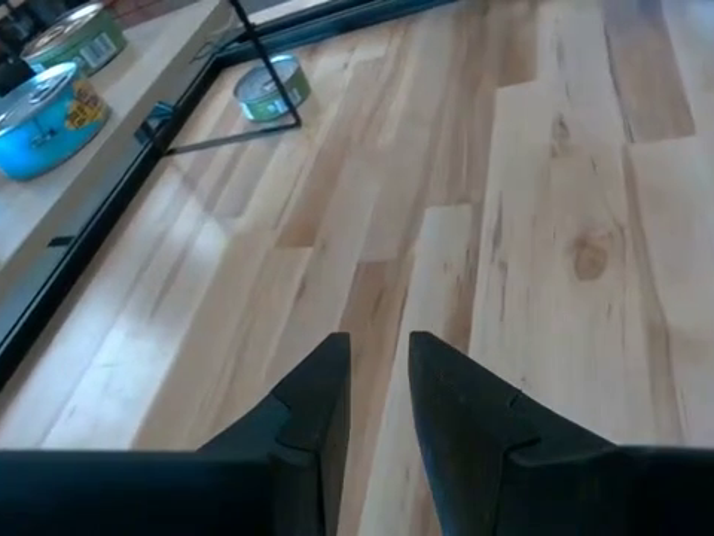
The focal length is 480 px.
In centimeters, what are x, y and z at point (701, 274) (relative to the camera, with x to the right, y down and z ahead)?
(18.1, 0.4, 25.8)

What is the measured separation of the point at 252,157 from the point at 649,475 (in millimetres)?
516

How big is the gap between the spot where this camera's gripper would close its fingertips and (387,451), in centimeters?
16.9

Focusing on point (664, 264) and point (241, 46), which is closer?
point (664, 264)

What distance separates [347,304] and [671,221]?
0.203m

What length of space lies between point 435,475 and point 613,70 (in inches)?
15.98

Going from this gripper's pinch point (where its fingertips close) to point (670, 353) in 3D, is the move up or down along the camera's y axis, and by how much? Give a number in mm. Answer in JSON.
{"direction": "down", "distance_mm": 22}

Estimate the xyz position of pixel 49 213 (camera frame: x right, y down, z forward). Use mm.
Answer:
(-172, -30, 262)

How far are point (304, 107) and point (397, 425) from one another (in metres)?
0.395

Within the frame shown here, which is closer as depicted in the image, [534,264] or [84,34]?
[534,264]

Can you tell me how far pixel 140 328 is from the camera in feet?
1.318

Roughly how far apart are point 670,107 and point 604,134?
4.5 cm

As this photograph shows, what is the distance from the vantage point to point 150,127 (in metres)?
0.611

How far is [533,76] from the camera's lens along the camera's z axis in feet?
1.389

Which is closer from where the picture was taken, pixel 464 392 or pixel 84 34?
pixel 464 392

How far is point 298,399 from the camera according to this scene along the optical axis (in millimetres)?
71

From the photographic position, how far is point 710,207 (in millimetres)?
281

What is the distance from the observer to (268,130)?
539mm

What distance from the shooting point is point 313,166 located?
0.462m

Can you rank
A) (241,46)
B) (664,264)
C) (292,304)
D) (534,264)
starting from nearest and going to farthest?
(664,264), (534,264), (292,304), (241,46)

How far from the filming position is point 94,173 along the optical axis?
0.289 m

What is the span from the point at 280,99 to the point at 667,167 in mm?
380

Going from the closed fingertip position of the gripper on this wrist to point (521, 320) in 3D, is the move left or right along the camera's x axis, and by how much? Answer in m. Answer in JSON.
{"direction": "right", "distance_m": 0.087}

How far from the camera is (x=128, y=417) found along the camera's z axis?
1.121ft

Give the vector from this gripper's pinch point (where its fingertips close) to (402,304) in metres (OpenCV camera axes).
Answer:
(0.023, 0.004, 0.208)

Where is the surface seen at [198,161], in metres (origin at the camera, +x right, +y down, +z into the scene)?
(-0.185, -0.124, 0.557)

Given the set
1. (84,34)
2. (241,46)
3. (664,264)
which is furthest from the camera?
(241,46)
